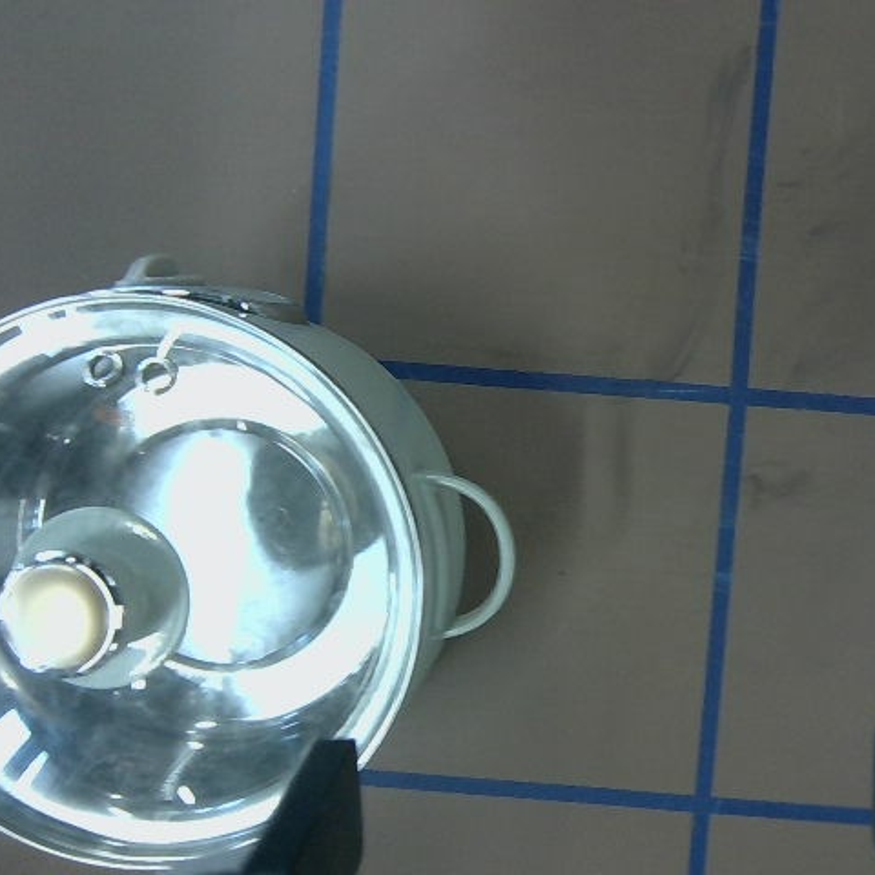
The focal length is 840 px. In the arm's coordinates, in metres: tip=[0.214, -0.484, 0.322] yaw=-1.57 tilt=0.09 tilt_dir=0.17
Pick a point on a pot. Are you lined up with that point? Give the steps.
Pot: pixel (212, 542)
Where the gripper would land: (580, 537)
Gap right in the image ≈ -0.188 m
Gap up in the image ≈ 0.007 m
Image right, in the arm's axes = (cos(yaw), sin(yaw)) = (cos(-1.57), sin(-1.57)) = (0.001, -1.000)
Image up, in the arm's axes = (-sin(yaw), cos(yaw)) = (1.000, 0.001)
Move = gap right × image right + gap up × image up = -0.188 × (0.001, -1.000) + 0.007 × (1.000, 0.001) = (0.007, 0.188) m
Target = tip + move = (0.214, -0.484) + (0.007, 0.188) = (0.221, -0.296) m
Length of the move = √(0.007² + 0.188²) = 0.188 m
Lined up (within 0.02 m)? 0.188 ≥ 0.02, so no
